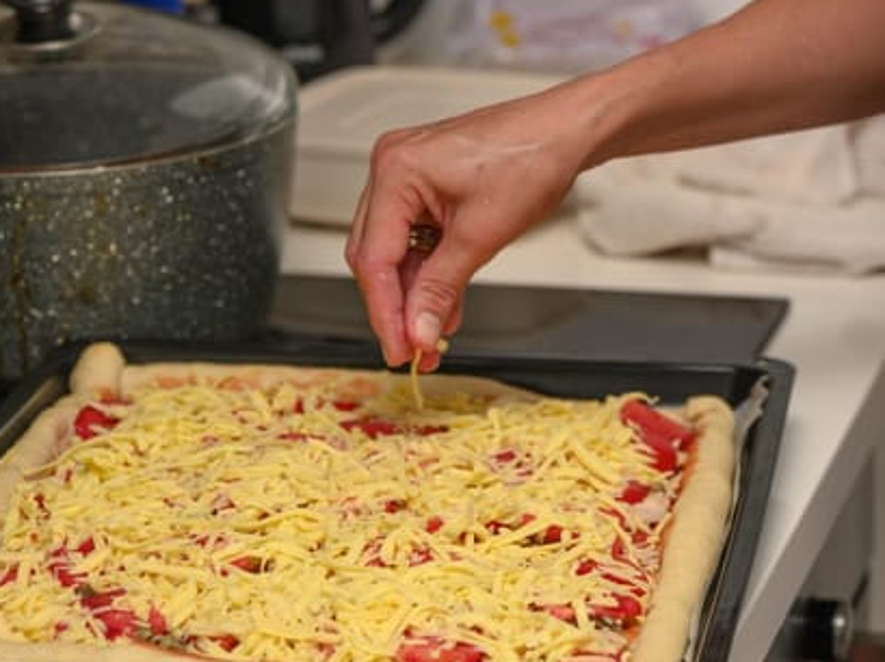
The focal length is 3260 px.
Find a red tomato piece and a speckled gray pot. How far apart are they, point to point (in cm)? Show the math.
Red tomato piece: pixel (438, 654), depth ≈ 151.3 cm
Speckled gray pot: pixel (55, 254), depth ≈ 189.4 cm
Difference across the image ≈ 28.7 cm
Depth difference = 189.4 − 151.3 = 38.1 cm
Distance = √(difference across the image² + depth difference²) = √(28.7² + 38.1²) = 47.7 cm
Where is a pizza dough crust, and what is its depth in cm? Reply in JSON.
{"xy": [137, 656], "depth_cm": 151.3}
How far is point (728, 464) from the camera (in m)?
1.720
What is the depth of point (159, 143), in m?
1.929
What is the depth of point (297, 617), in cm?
154.5
